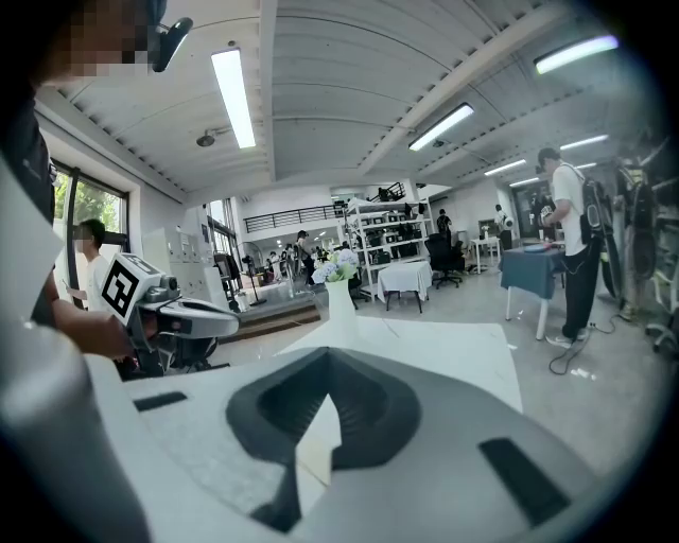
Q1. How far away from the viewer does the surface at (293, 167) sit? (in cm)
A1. 272.0

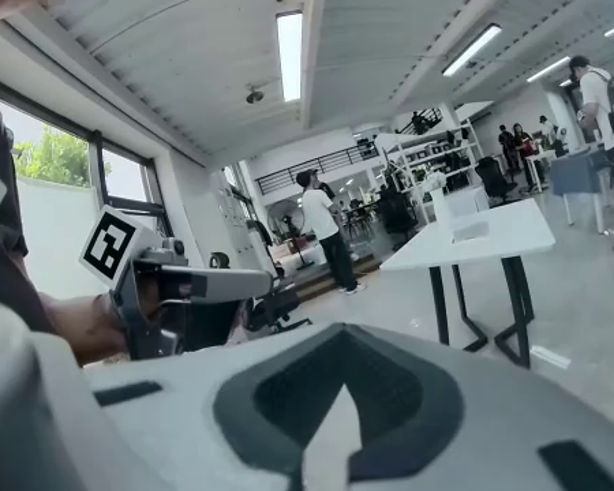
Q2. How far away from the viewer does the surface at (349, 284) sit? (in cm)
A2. 268.8

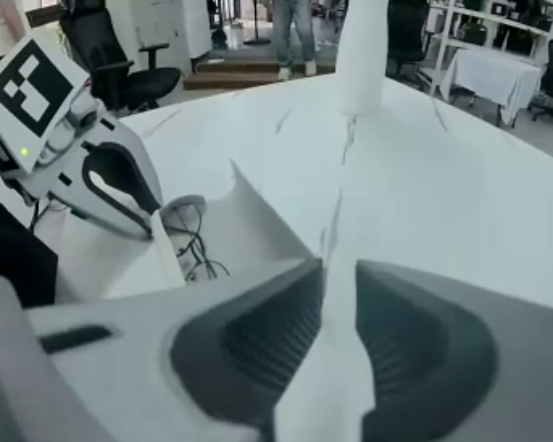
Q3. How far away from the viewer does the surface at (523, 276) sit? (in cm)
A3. 16.9

